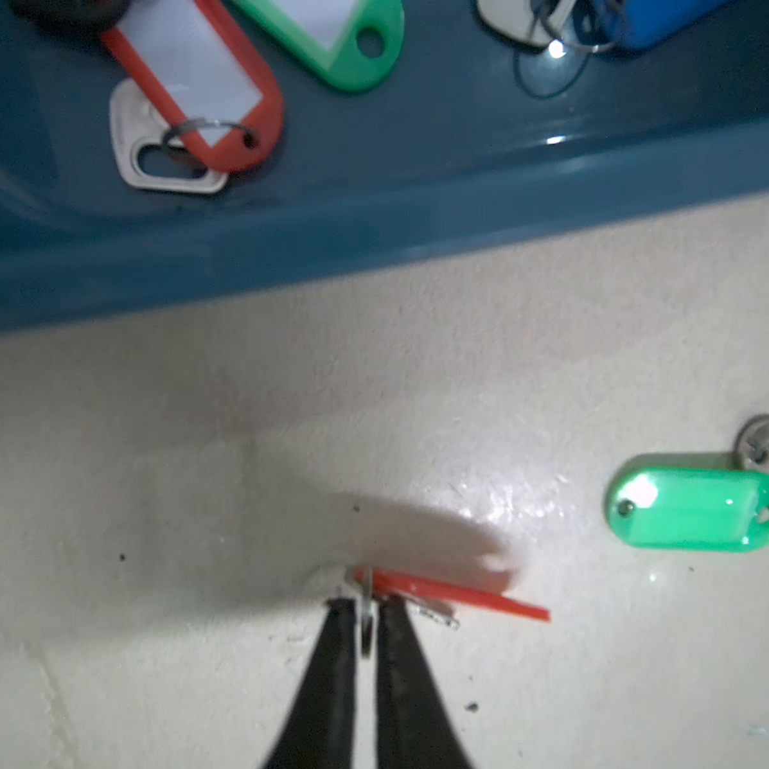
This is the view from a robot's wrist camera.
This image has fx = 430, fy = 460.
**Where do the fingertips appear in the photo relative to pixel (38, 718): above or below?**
The fingertips appear above pixel (38, 718) in the photo.

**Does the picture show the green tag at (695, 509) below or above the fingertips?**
In the picture, the green tag at (695, 509) is above the fingertips.

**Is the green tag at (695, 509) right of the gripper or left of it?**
From what I can see, right.

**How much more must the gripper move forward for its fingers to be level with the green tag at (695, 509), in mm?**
22 mm or so.

